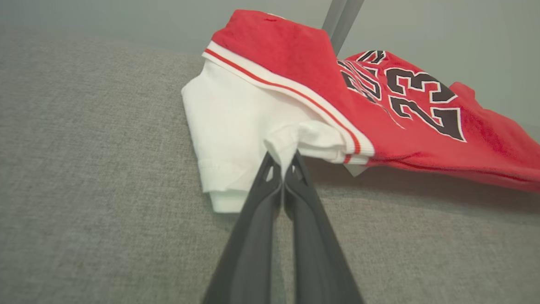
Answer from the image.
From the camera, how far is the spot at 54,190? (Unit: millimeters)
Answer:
About 116 millimeters from the camera.
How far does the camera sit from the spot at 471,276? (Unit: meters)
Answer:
Roughly 0.135 meters from the viewpoint.
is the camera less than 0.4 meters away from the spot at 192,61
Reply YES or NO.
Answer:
YES
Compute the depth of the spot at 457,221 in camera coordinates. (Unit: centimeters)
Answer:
15.9 centimeters or so.
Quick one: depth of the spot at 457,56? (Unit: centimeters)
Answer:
Approximately 52.6 centimeters.
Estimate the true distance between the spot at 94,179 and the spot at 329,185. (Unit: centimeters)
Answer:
My estimate is 14.1 centimeters.
